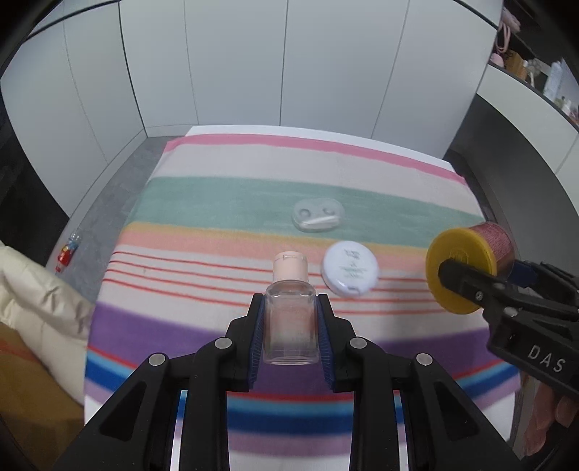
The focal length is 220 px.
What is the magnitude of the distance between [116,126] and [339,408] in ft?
4.748

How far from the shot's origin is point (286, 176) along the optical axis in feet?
0.940

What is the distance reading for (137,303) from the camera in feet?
0.596

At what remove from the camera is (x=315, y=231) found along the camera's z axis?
0.242 meters

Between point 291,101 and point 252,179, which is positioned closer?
point 252,179

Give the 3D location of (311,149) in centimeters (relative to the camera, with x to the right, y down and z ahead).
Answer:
(3.7, -14.9, 32.6)

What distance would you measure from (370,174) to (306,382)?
0.935ft

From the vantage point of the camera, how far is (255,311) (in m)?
0.098

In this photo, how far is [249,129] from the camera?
0.350m

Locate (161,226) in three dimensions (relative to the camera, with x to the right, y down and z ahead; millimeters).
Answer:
(-149, -22, 233)

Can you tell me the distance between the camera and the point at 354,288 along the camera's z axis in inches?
7.61

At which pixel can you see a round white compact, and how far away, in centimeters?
(350, 267), 20.3 centimeters

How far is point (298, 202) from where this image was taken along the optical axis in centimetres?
24.6

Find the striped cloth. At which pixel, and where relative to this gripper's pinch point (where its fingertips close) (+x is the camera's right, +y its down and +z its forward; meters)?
(224, 203), offset (-0.075, -0.084, 0.125)

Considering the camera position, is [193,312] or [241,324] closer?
[241,324]

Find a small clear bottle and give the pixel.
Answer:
(290,326)

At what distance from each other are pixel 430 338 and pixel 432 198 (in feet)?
0.720

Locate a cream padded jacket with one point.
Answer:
[40,301]

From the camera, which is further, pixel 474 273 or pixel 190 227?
pixel 190 227

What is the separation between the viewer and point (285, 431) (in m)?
0.136

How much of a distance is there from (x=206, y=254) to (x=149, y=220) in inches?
3.83
